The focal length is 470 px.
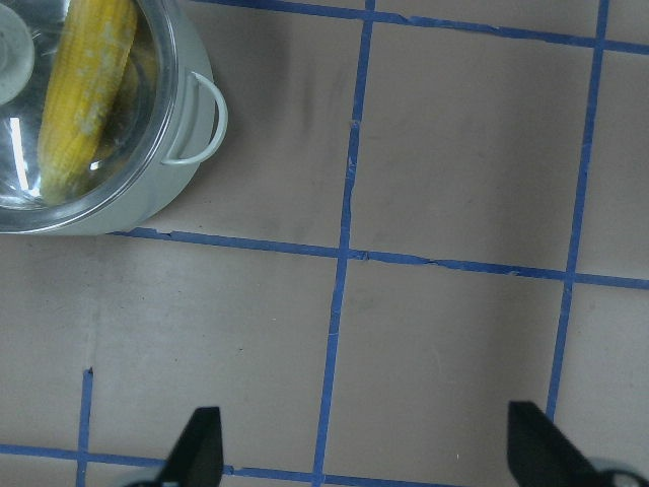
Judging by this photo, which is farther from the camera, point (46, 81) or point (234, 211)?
point (234, 211)

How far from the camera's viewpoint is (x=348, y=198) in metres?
0.478

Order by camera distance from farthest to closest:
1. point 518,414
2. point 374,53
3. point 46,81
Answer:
point 374,53 > point 46,81 > point 518,414

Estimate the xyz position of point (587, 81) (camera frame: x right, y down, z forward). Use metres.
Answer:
(0.263, -0.162, 0.477)

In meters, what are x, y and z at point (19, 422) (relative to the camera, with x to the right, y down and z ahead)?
(-0.321, 0.188, 0.481)

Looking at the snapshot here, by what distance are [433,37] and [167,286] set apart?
369mm

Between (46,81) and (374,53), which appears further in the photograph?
(374,53)

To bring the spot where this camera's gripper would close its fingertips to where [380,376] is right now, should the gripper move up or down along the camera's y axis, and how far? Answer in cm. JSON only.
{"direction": "down", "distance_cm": 8.2}

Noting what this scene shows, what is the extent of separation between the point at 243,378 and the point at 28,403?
22.3 centimetres

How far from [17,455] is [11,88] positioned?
0.389m

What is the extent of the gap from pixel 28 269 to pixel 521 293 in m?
0.505

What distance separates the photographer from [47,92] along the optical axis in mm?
388

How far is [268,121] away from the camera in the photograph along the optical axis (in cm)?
47.1

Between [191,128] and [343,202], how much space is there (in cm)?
17.1

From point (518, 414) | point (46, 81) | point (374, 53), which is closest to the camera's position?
point (518, 414)

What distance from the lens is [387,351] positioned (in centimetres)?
48.7

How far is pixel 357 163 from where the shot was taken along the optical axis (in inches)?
18.74

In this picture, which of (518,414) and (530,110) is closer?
(518,414)

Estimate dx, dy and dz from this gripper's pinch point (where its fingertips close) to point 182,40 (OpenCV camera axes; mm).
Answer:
(-122, -209, 189)

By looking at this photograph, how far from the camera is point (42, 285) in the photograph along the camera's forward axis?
474 millimetres

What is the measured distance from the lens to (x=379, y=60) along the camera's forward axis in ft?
1.544

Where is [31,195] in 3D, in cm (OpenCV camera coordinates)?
(-25.0, -3.8, 39.1)

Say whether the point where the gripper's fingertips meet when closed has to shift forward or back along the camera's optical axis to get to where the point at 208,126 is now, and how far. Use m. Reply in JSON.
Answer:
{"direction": "forward", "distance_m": 0.247}

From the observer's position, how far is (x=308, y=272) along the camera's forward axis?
481 millimetres

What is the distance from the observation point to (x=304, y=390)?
1.599 ft

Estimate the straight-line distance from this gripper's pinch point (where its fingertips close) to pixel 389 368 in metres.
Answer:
0.341

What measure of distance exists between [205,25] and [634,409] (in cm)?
59.8
